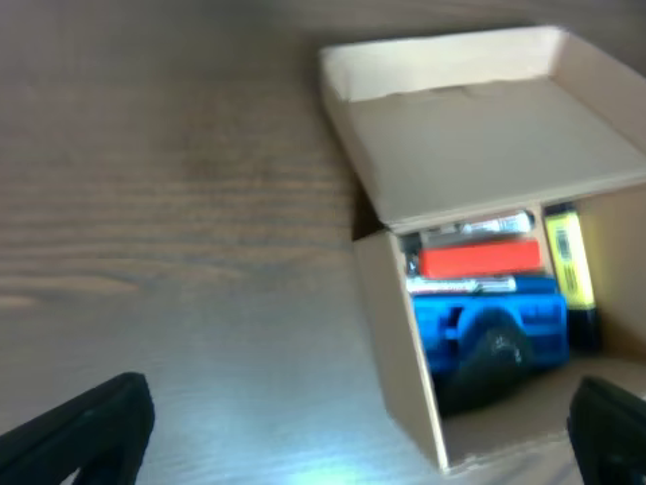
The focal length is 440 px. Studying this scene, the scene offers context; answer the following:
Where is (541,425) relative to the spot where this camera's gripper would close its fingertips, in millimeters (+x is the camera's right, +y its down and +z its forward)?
(125, 75, 156)

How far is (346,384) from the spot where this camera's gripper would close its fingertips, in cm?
24.0

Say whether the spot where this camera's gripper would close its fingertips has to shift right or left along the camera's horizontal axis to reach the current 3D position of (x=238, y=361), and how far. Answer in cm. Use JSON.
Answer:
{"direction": "left", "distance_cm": 6.5}

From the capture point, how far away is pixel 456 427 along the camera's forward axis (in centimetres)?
27.2

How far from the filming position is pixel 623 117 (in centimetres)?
29.2

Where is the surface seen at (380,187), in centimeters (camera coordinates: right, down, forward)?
(3.3, -3.1, 25.1)

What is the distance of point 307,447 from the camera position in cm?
31.6

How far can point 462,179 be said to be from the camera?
0.258 metres

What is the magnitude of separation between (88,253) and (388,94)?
24.4cm

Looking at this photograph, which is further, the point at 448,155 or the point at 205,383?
the point at 205,383

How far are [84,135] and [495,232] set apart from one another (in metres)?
0.304

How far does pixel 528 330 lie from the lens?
0.326m

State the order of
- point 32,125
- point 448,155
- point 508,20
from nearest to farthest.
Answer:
point 448,155 < point 32,125 < point 508,20

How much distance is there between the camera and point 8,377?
0.290 m

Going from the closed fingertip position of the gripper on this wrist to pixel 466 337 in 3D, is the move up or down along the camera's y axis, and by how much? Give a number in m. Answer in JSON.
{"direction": "down", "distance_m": 0.034}

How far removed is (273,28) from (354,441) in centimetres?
31.4

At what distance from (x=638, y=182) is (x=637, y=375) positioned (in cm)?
13.2

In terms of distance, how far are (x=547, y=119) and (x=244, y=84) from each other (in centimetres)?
22.5

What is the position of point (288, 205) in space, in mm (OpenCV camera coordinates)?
(-24, -27, 325)

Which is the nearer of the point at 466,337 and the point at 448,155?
the point at 448,155

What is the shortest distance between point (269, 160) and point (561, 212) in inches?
9.40

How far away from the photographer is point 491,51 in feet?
1.087

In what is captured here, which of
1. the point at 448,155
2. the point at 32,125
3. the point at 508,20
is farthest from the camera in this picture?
the point at 508,20

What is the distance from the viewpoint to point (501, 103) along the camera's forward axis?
1.090 ft

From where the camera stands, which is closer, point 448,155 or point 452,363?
point 448,155

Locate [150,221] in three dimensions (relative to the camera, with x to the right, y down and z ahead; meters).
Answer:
(-0.118, -0.014, 0.310)

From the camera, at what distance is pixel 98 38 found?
12.29 inches
